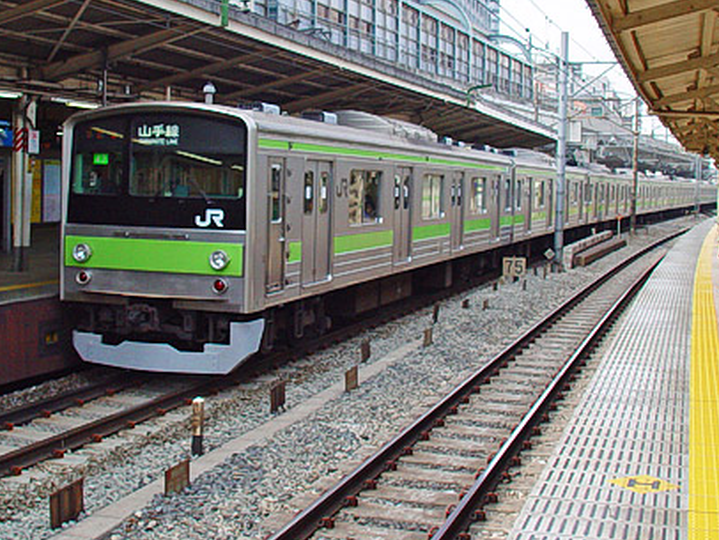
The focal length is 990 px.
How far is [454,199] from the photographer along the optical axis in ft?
57.0

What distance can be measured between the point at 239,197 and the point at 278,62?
581cm

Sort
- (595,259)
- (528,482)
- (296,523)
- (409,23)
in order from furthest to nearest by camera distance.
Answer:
(409,23), (595,259), (528,482), (296,523)

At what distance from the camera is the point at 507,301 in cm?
1780

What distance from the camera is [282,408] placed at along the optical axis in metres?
9.23

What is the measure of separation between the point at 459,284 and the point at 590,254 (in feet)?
25.3

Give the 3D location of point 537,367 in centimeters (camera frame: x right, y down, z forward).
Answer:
(204, 111, 1158)

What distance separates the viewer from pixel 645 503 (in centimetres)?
645

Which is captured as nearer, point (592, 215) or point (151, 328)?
point (151, 328)

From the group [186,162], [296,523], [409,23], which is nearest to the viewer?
[296,523]

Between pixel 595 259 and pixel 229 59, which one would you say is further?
pixel 595 259

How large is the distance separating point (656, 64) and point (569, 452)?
874cm

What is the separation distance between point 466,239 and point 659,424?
10101mm

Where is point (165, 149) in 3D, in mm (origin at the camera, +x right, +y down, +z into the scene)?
(-1930, -1197, 9665)

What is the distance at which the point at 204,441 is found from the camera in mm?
8091

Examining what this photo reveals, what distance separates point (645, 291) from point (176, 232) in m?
12.2

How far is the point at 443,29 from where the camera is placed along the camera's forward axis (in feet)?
149

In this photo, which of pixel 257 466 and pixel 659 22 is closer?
pixel 257 466

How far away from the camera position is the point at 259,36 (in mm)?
12487

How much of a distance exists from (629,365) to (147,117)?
19.7 feet

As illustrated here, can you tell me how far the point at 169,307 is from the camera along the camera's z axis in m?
9.84

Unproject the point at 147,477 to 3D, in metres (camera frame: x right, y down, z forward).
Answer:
(-1.53, 1.50, 7.15)

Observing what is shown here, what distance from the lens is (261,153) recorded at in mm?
9630
